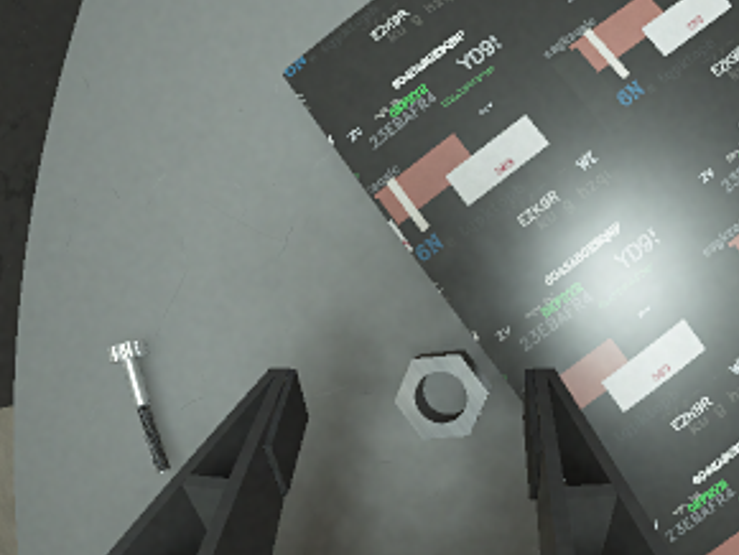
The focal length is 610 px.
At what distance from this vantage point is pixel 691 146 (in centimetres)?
11.7

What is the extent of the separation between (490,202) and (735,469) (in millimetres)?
82

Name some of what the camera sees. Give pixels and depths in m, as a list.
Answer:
- nut (431, 416): 0.144 m
- bolt (141, 395): 0.167 m

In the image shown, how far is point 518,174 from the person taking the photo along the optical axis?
128mm

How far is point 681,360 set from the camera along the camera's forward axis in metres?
0.12

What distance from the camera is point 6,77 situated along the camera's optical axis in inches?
20.40

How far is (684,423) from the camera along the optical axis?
0.12 m

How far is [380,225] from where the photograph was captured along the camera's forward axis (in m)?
0.15

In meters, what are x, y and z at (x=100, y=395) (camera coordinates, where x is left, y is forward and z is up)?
(0.086, 0.181, -0.038)

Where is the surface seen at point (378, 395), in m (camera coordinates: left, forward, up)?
(-0.002, 0.154, -0.030)

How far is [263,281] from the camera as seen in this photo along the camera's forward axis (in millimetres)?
163

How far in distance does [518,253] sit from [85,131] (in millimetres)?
144

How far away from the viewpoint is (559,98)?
126 mm
